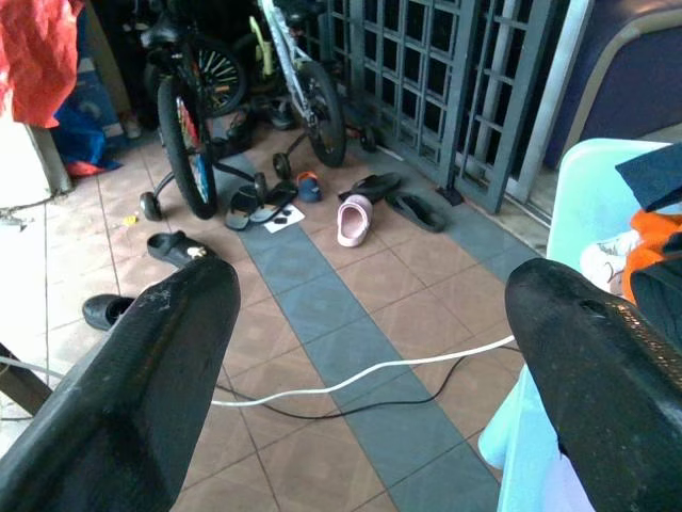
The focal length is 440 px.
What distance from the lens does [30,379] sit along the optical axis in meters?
0.822

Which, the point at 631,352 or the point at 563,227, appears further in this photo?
the point at 563,227

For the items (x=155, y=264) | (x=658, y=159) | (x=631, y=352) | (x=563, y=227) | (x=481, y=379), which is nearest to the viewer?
(x=631, y=352)

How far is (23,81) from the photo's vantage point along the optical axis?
134.7cm

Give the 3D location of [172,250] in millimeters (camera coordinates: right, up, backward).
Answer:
(-481, 11, -1204)

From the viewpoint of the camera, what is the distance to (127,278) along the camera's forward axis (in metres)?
1.203

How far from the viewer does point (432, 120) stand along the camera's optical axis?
55.23 inches

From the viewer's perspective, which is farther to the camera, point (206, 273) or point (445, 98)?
point (445, 98)

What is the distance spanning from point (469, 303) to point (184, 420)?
1.075 m

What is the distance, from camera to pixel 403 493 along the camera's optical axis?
0.801m

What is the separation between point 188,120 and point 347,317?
76.9 centimetres

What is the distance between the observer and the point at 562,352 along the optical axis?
79 millimetres

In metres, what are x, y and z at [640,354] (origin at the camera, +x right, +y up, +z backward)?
(0.045, -0.015, -0.064)

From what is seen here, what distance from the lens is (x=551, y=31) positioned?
3.508 ft

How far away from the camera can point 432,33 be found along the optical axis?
1.250 m

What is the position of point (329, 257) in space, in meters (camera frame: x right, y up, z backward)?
(-0.038, -0.010, -1.226)

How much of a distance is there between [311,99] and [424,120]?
0.390 meters

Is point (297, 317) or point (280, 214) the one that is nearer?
point (297, 317)

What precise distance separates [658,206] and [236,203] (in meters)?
1.201

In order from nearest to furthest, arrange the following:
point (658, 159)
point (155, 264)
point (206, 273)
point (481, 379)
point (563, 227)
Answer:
point (206, 273), point (658, 159), point (563, 227), point (481, 379), point (155, 264)

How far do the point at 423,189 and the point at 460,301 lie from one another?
18.64 inches

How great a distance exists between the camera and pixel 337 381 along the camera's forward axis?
37.66 inches

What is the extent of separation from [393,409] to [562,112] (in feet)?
3.320
